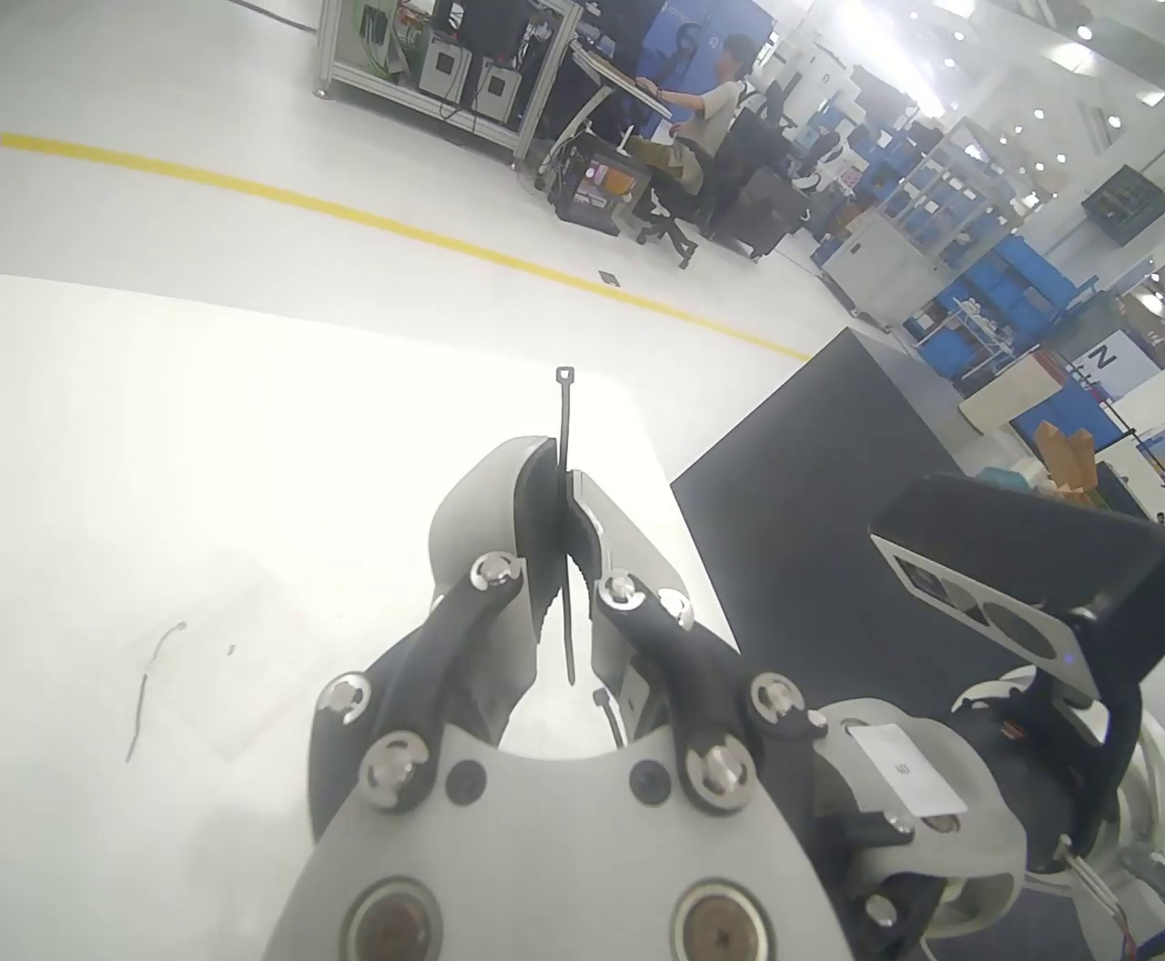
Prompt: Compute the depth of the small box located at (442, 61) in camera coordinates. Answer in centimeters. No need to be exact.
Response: 227

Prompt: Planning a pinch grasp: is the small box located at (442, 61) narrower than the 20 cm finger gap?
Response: no

